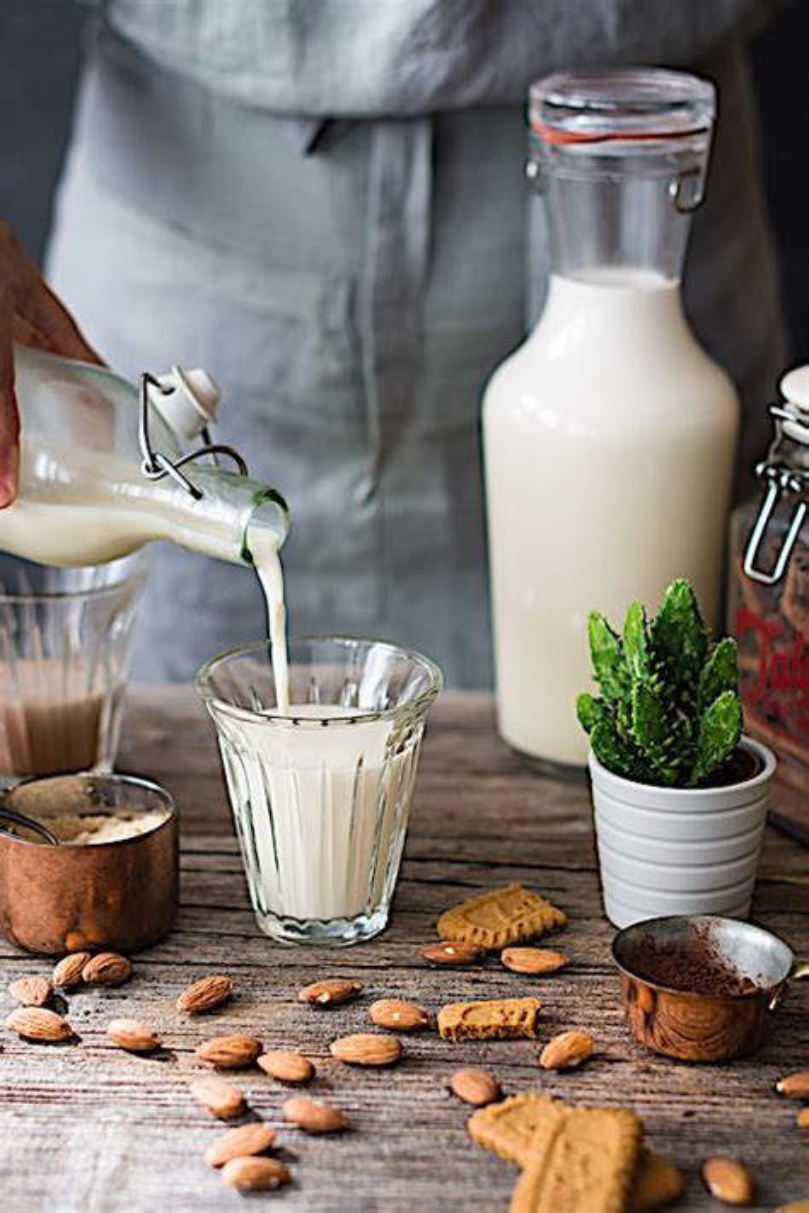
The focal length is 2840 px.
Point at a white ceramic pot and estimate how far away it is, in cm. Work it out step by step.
Pixel: (680, 843)
Edges: (599, 865), (765, 819)
Size in pixels = sqrt((765 - 599)**2 + (865 - 819)**2) = 172 px
Actual size ~ 5.7 cm
Depth = focal length * actual size / size in pixels = 2840 * 5.7 / 172 = 94.1 cm
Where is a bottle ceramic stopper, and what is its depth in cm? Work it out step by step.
Pixel: (188, 400)
Edges: (176, 367), (198, 435)
Size in pixels = sqrt((198 - 176)**2 + (435 - 367)**2) = 71 px
Actual size ~ 2.5 cm
Depth = focal length * actual size / size in pixels = 2840 * 2.5 / 71 = 100.0 cm
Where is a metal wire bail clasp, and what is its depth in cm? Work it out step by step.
Pixel: (161, 459)
Edges: (139, 381), (203, 495)
Size in pixels = sqrt((203 - 139)**2 + (495 - 381)**2) = 131 px
Actual size ~ 4.3 cm
Depth = focal length * actual size / size in pixels = 2840 * 4.3 / 131 = 93.2 cm
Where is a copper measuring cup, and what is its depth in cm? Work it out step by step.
Pixel: (693, 1007)
Edges: (622, 986), (808, 975)
Size in pixels = sqrt((808 - 622)**2 + (986 - 975)**2) = 186 px
Actual size ~ 5.8 cm
Depth = focal length * actual size / size in pixels = 2840 * 5.8 / 186 = 88.6 cm
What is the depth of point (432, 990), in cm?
92.6
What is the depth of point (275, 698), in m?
1.001
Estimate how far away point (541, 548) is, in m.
1.067
